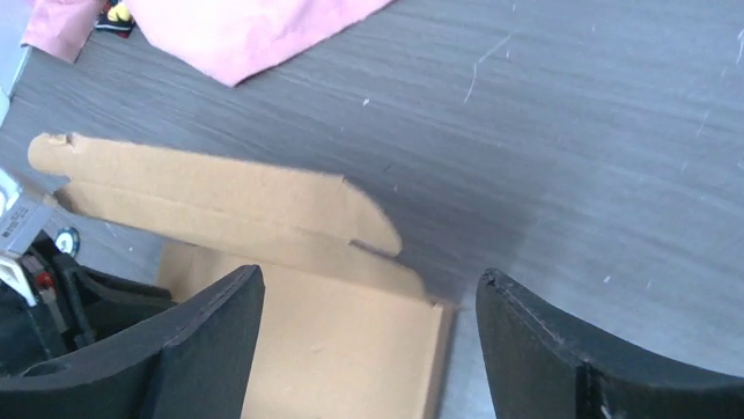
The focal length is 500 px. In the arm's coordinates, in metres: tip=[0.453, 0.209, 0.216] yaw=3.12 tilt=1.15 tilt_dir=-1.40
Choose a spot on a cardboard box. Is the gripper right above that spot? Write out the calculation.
Cardboard box: pixel (343, 395)
Where the gripper would land: (491, 308)
Error right in the picture ≈ -0.110 m
Error up in the picture ≈ -0.058 m
Picture right, in the arm's axes = (cos(yaw), sin(yaw)) = (cos(3.12), sin(3.12)) = (-1.000, 0.022)
Picture up, in the arm's axes = (-sin(yaw), cos(yaw)) = (-0.022, -1.000)
Move = error right · picture right + error up · picture up = -0.110 · (-1.000, 0.022) + (-0.058) · (-0.022, -1.000) = (0.111, 0.056) m
New position = tip + move = (0.453, 0.209) + (0.111, 0.056) = (0.564, 0.265) m
Distance to move = √(0.111² + 0.056²) = 0.124 m
Lined up (within 0.02 m)? 0.124 ≥ 0.02, so no
